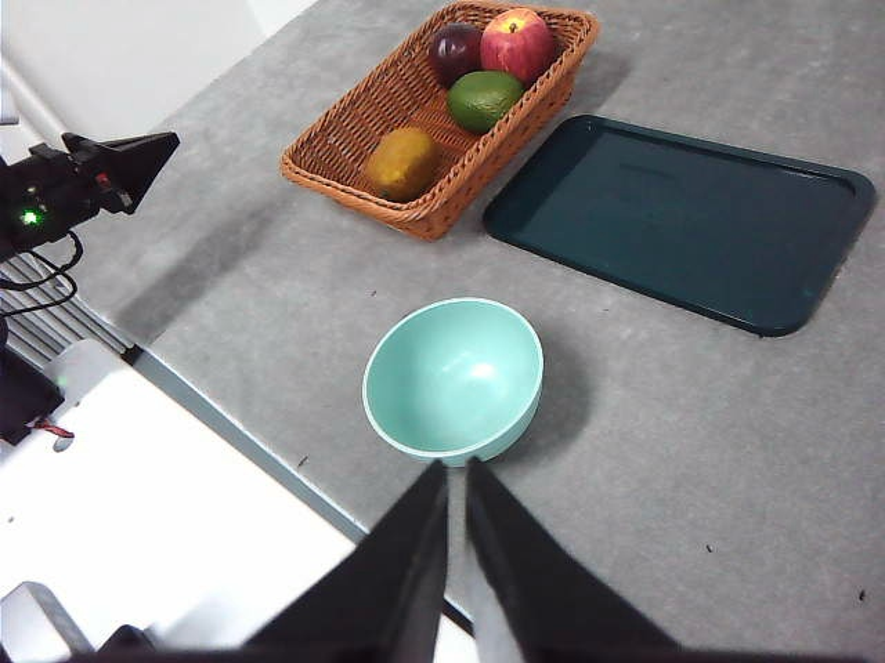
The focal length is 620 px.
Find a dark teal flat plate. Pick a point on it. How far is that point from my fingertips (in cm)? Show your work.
Where the fingertips would meet: pixel (458, 479), depth ≈ 12.3 cm
Dark teal flat plate: pixel (678, 223), depth ≈ 48.5 cm
Ahead = object depth - fingertip depth = 48.5 - 12.3 = 36.2 cm
Right of the fingertips ≈ 17.3 cm
Down from the fingertips ≈ -11.2 cm
Straight-line distance = √(ahead² + right² + down²) = √(36.2² + 17.3² + (-11.2)²) = 41.7 cm
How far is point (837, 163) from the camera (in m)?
0.482
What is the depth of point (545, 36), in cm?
57.9
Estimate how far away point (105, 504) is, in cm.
47.1
